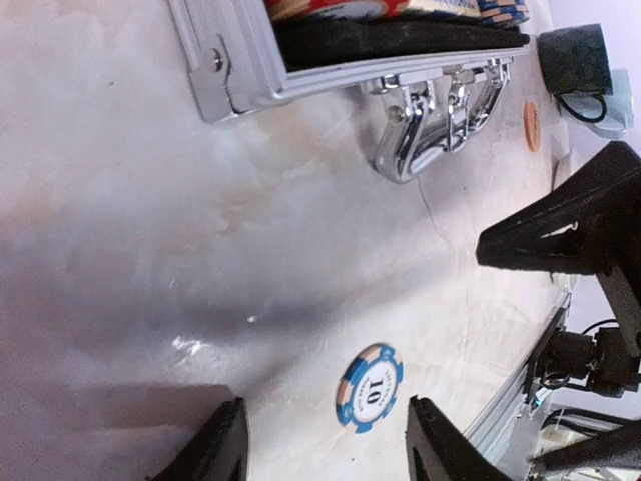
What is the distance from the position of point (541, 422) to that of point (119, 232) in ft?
2.467

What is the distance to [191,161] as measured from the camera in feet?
0.272

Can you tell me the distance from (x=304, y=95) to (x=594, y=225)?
12.8 centimetres

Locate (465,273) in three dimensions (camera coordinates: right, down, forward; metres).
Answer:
(0.082, 0.018, 0.191)

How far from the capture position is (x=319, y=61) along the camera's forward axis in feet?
0.217

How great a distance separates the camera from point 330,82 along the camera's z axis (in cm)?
6.8

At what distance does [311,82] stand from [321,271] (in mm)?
66

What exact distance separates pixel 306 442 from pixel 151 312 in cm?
7.9

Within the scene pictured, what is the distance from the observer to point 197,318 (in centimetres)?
8.7

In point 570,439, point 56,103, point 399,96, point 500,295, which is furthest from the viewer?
point 570,439

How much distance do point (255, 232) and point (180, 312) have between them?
3.0 centimetres

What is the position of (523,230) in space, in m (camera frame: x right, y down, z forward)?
(0.072, -0.004, 0.113)

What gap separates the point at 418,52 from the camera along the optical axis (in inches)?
3.52

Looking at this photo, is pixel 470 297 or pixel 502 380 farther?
pixel 502 380

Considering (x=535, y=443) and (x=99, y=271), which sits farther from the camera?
(x=535, y=443)

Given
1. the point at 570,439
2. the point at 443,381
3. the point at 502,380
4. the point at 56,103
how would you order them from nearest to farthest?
the point at 56,103
the point at 443,381
the point at 502,380
the point at 570,439

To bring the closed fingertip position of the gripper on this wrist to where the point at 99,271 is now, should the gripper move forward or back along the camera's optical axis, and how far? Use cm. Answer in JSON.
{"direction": "back", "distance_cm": 2.5}

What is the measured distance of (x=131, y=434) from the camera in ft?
0.244

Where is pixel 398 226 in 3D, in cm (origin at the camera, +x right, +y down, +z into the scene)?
(3.1, -0.6, 14.2)

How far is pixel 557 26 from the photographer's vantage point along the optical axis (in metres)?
0.471

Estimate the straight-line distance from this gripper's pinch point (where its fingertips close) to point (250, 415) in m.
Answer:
0.025

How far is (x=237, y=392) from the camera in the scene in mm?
97

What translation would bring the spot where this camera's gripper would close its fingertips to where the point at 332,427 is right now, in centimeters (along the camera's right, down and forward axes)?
(0.3, 2.3, 3.2)

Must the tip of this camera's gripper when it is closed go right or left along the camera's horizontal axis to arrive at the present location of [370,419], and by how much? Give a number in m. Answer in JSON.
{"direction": "right", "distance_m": 0.020}

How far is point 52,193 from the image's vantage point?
0.199 ft
